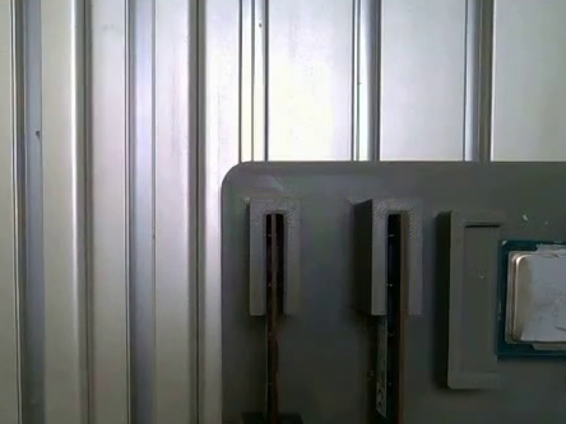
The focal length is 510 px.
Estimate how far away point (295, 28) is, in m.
0.17
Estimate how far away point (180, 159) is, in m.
0.17
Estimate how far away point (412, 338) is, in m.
0.17
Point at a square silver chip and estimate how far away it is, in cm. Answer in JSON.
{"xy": [556, 282], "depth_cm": 15.8}
